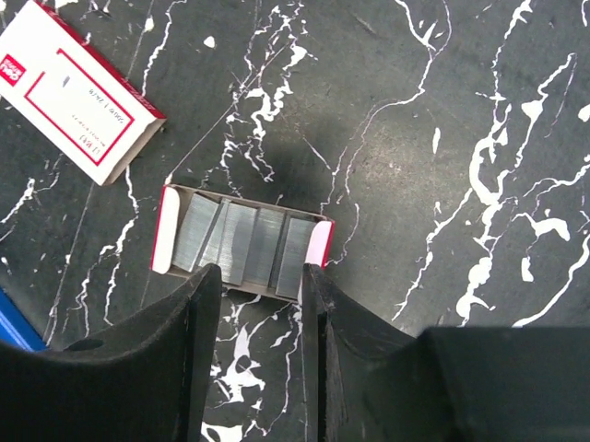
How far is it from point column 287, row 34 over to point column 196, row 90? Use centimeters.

4 cm

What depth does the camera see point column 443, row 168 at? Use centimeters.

17 cm

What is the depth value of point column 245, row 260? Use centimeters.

17 cm

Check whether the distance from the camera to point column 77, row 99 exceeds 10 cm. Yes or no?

Yes

